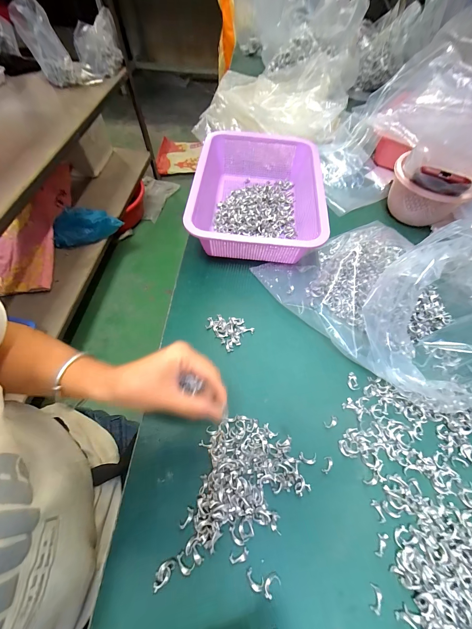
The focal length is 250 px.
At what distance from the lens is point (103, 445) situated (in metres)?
0.38

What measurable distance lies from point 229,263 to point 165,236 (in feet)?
3.58

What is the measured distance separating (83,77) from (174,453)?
139.5cm

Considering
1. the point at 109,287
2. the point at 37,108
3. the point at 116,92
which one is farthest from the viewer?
the point at 116,92

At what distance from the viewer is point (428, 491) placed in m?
0.29

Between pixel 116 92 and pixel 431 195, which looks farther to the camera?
pixel 116 92

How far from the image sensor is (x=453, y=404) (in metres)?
0.33

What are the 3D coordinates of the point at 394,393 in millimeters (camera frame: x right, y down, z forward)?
(214, 106, 342)

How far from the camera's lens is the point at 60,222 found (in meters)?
1.06

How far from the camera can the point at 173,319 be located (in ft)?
1.29

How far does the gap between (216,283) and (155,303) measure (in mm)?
781

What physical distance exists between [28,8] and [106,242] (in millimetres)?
815

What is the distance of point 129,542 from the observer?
26.1cm

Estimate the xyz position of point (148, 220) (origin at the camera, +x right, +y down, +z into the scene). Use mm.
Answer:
(-500, -538, 1460)

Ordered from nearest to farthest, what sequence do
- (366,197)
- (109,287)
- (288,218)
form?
1. (288,218)
2. (366,197)
3. (109,287)

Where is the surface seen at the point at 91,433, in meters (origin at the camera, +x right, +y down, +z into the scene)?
(-0.220, 0.180, 0.386)

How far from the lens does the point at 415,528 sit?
0.27 meters

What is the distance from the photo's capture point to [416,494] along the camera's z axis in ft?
0.94

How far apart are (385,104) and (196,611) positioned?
0.84 m

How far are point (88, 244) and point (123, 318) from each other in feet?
1.17

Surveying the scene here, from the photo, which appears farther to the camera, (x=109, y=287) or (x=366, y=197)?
(x=109, y=287)

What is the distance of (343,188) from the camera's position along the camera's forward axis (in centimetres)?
55.3

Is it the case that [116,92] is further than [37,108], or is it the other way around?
[116,92]
